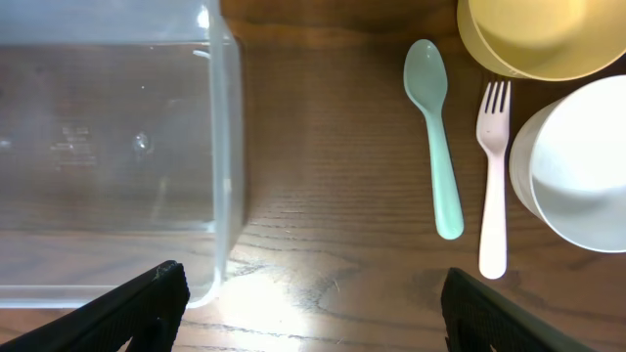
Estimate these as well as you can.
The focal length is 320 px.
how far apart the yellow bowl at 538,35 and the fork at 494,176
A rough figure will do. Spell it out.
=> Twelve centimetres.
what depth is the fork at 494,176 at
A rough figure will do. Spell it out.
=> Twenty-six centimetres.
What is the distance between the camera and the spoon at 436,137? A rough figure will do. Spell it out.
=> Twenty-five centimetres.
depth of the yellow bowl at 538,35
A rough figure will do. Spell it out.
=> Twenty-five centimetres.
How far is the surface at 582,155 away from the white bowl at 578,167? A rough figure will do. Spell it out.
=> One centimetre.
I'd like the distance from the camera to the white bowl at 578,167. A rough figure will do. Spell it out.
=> Twenty-six centimetres.
